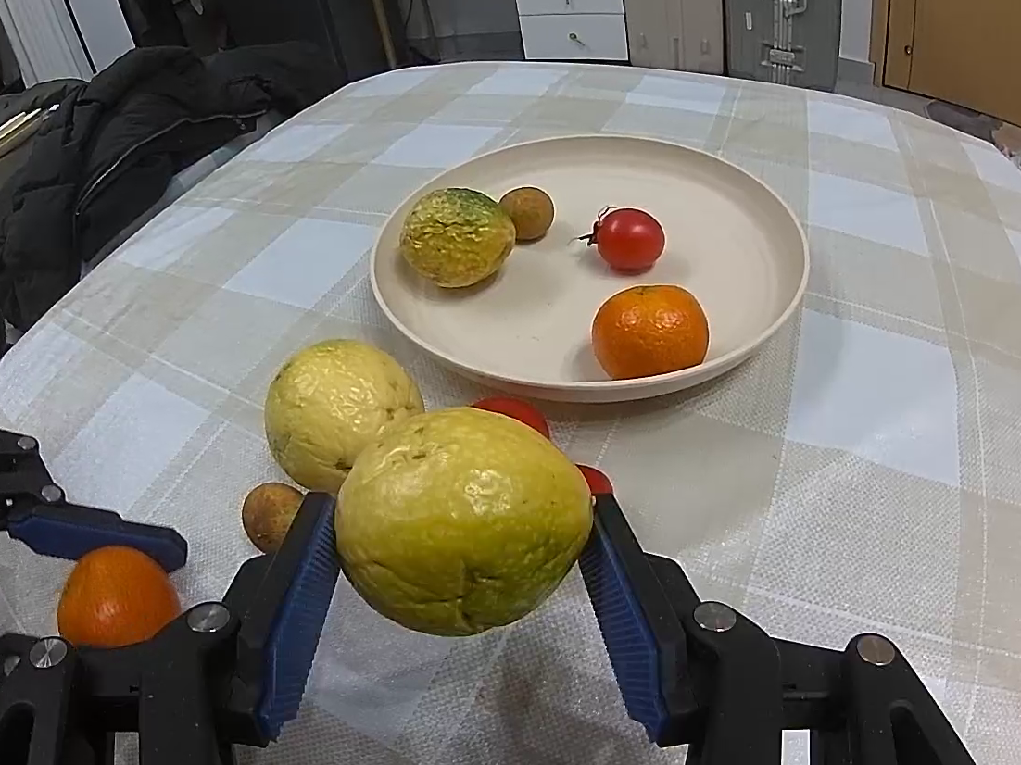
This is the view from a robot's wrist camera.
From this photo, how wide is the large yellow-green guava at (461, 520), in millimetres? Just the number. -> 47
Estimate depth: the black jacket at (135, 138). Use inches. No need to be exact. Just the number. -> 27
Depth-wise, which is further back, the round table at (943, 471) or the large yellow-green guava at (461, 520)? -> round table
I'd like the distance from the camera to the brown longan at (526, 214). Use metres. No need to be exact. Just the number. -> 0.29
